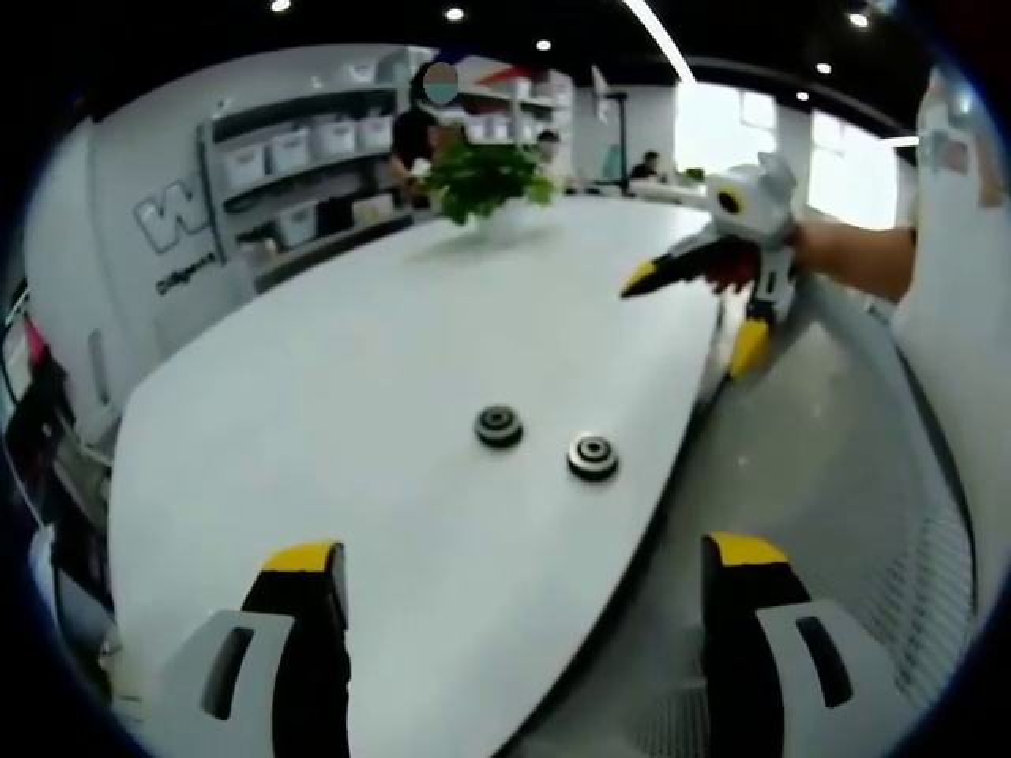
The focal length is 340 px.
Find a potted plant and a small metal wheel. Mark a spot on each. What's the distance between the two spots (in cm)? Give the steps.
Potted plant: pixel (482, 182), depth: about 73.1 cm
Small metal wheel: pixel (591, 454), depth: about 27.0 cm
Difference across the image: about 59.3 cm
Depth difference = 73.1 - 27.0 = 46.1 cm
Total distance = sqrt(difference across the image^2 + depth difference^2) = sqrt(59.3^2 + 46.1^2) = 75.1 cm
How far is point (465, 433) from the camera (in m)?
0.326
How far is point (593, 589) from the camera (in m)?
0.198
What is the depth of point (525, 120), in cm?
284.8
